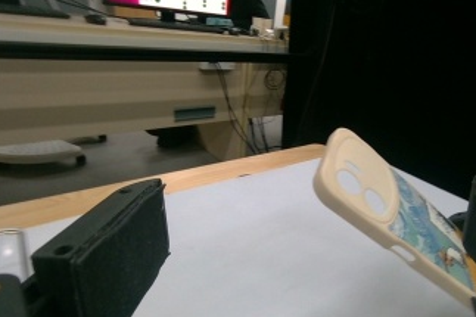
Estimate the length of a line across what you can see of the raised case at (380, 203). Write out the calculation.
Physical size: about 12.9 cm
Edges: (324, 156), (474, 281)
Size in pixels = sqrt((474 - 324)^2 + (281 - 156)^2) = 195 px
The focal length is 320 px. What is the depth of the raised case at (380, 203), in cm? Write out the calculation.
Depth = focal length * physical size / size in pixels = 320 * 12.9 / 195 = 21.2 cm
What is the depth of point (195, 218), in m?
0.389
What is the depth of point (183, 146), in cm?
209.6
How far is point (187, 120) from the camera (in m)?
1.565
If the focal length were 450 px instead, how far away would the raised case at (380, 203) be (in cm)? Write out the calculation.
Depth = focal length * physical size / size in pixels = 450 * 12.9 / 195 = 29.8 cm
